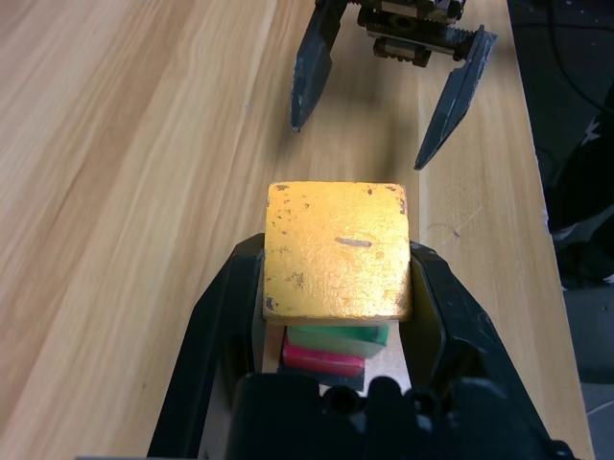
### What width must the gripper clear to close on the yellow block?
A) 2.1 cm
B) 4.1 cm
B

